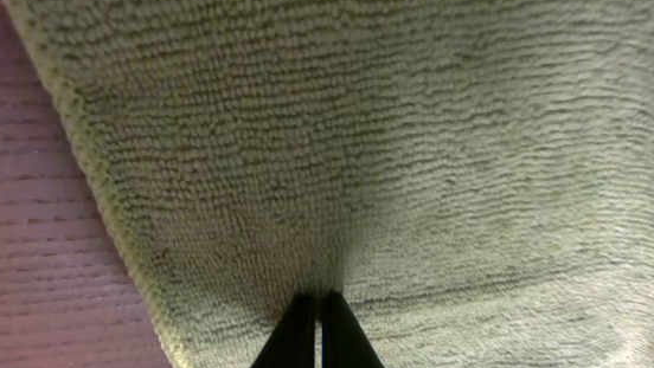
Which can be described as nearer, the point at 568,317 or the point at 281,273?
the point at 281,273

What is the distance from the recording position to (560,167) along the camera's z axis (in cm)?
8.4

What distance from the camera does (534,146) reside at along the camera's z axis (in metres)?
0.080

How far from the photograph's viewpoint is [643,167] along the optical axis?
8.8cm

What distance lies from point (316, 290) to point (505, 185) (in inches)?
1.90

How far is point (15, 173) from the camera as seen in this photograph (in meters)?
0.065

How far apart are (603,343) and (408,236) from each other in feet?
0.294

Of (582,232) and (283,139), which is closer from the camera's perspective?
(283,139)

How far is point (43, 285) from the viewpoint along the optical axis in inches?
3.09

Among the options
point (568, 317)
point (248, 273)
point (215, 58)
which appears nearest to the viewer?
point (215, 58)

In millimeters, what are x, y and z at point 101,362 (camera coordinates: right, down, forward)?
(-56, 44, 93)

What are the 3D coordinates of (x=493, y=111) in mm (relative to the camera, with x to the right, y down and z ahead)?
(32, -14, 74)

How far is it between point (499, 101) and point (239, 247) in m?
0.059

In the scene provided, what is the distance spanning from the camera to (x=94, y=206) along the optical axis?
0.070 meters

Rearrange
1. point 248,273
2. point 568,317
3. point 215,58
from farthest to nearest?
point 568,317, point 248,273, point 215,58

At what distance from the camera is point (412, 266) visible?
9.2 cm

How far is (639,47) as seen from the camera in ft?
0.235

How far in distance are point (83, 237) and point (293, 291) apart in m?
0.046

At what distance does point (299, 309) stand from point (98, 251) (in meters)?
0.043

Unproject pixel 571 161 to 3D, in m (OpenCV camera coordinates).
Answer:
(0.052, -0.005, 0.083)

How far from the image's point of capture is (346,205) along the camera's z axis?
7.9cm

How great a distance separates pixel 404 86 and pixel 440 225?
0.113 ft

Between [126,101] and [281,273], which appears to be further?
[281,273]
